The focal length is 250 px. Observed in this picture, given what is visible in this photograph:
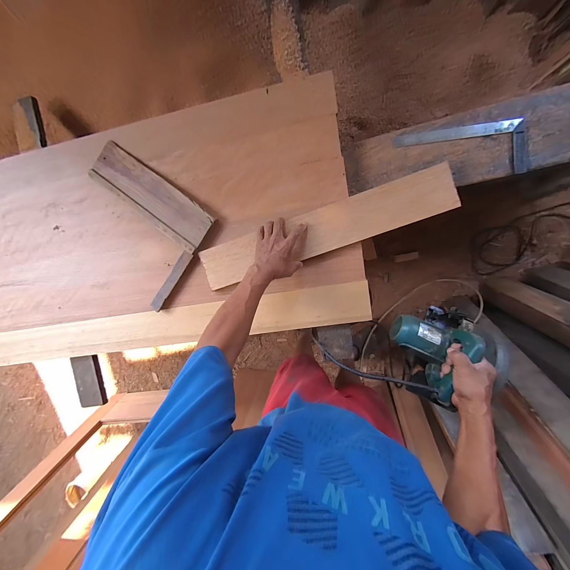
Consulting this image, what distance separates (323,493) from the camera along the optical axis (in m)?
0.260

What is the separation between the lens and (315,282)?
645mm

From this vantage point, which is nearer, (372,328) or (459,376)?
(459,376)

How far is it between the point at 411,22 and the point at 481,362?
3.490 feet

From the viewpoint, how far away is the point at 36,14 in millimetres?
686

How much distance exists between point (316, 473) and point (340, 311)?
0.407 metres

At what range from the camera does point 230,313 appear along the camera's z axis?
0.477 m

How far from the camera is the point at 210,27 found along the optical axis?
756 millimetres

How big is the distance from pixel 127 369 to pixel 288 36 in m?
1.720

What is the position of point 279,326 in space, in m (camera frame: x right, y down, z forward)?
(-0.014, 0.111, 0.679)

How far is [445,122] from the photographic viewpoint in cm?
63.4

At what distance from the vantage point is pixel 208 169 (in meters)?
0.677

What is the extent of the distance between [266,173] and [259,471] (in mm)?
621

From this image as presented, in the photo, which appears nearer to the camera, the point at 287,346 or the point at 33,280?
the point at 33,280

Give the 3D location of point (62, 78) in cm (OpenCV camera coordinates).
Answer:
(-67.4, -62.6, 76.8)

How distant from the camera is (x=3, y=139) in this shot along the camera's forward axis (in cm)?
91.1

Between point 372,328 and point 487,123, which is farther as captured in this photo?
point 372,328

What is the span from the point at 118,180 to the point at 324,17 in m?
0.817

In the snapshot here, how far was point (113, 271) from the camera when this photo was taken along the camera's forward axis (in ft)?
2.429

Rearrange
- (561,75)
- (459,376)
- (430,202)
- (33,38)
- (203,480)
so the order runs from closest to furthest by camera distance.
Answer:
1. (203,480)
2. (459,376)
3. (430,202)
4. (33,38)
5. (561,75)

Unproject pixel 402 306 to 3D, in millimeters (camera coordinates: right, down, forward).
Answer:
(569, 104, 1231)

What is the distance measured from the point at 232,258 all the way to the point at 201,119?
0.375m

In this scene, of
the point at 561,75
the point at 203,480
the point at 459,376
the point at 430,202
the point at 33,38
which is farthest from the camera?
the point at 561,75
